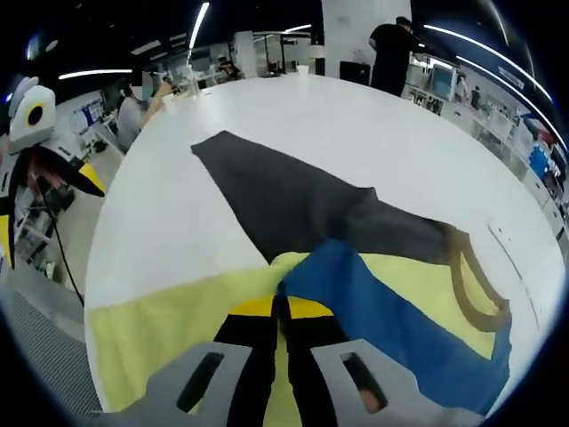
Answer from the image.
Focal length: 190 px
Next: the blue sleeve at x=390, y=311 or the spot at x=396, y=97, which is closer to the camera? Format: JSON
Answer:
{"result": "blue sleeve at x=390, y=311"}
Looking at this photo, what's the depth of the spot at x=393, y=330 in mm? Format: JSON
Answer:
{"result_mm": 106}
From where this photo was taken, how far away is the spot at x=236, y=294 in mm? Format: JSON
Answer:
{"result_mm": 137}
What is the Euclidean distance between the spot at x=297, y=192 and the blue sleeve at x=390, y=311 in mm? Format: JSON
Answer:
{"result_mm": 162}
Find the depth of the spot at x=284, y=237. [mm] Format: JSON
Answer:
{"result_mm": 180}
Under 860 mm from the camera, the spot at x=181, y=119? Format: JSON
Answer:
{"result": true}
